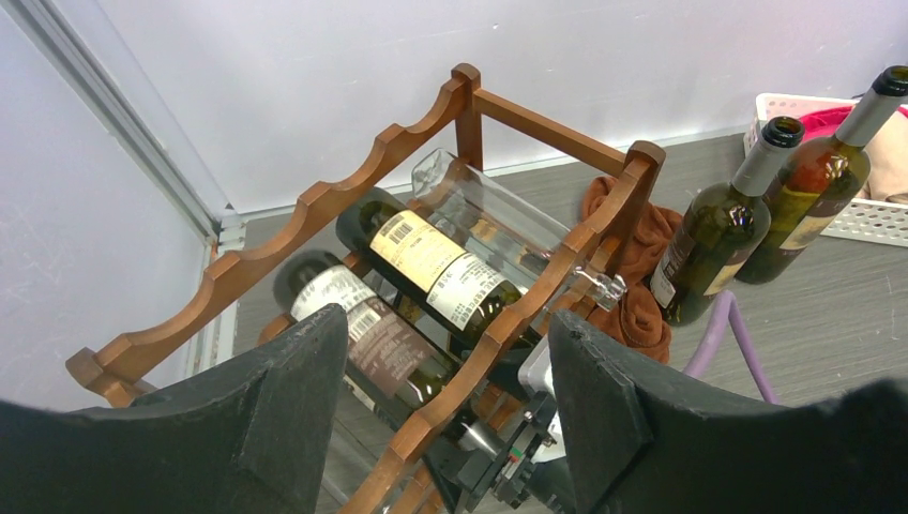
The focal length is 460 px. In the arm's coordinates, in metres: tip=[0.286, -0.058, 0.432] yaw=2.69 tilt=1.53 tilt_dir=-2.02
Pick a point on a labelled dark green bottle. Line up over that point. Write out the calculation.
Labelled dark green bottle: at (455, 286)
Where the gripper would land: (467, 453)
Offset right in the picture ≈ -0.010 m
Offset up in the picture ≈ 0.163 m
Picture right, in the arm's axes = (cos(yaw), sin(yaw)) = (cos(2.69), sin(2.69)) = (-0.900, 0.436)
Picture up, in the arm's axes = (-sin(yaw), cos(yaw)) = (-0.436, -0.900)
Move = offset right × picture right + offset up × picture up = -0.010 × (-0.900, 0.436) + 0.163 × (-0.436, -0.900) = (-0.062, -0.151) m
Goal = tip + move = (0.286, -0.058) + (-0.062, -0.151) = (0.224, -0.209) m
Distance to move = √((-0.062)² + (-0.151)²) = 0.163 m
Lined up to begin with (within 0.02 m)? 0.163 ≥ 0.02, so no
